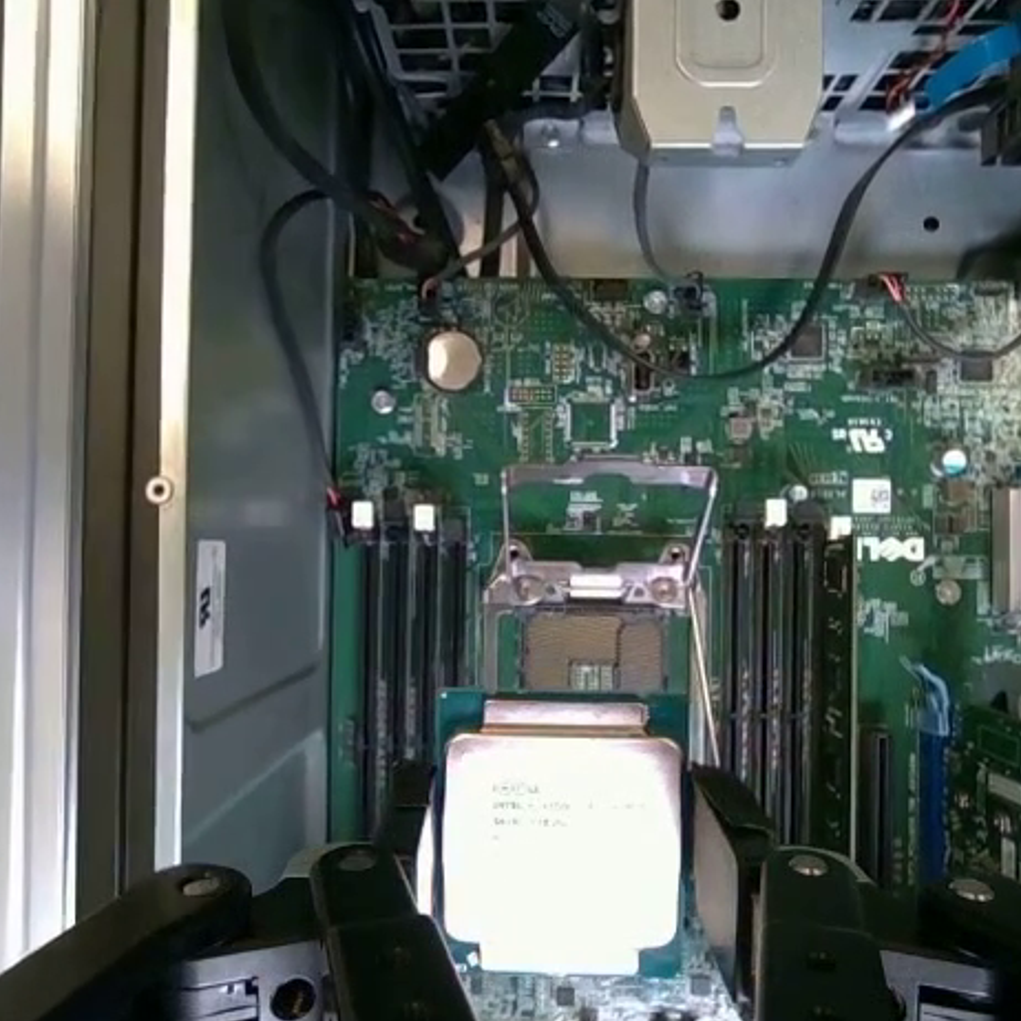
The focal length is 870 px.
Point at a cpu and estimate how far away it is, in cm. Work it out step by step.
Position in the image: (555, 847)
Edges: (554, 699), (554, 975)
Size in pixels = 975 - 699 = 276 px
Real size ≈ 4.4 cm
Depth = focal length × real size / size in pixels = 870 × 4.4 / 276 = 13.9 cm
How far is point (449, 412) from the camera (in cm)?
30.8
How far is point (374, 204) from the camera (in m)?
0.253
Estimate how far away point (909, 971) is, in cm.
9.2
